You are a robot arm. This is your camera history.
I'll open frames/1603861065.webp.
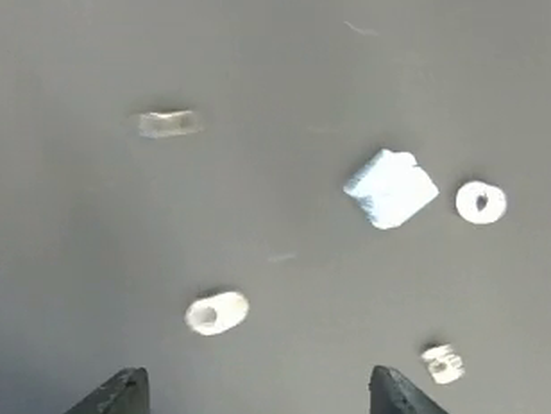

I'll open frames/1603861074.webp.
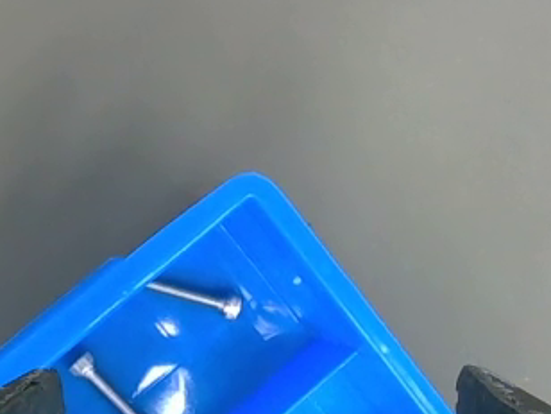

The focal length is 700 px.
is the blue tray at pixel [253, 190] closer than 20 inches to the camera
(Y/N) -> Y
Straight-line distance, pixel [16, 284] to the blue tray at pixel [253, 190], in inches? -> Just about 5.2 inches.
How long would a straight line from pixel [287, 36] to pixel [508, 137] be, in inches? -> approx 5.3 inches
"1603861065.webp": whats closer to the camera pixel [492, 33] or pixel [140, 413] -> Going with pixel [140, 413].
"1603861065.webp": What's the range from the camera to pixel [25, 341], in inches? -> Around 9.4 inches.
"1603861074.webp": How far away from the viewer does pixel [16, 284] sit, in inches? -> I'd say 12.7 inches.
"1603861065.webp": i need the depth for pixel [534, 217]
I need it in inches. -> Roughly 10.2 inches.
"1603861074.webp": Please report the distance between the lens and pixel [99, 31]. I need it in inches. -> 13.6 inches from the camera.
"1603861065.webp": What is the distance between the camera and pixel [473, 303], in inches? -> I'd estimate 10.3 inches.
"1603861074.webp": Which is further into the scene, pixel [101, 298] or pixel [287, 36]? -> Pixel [287, 36] lies farther out.
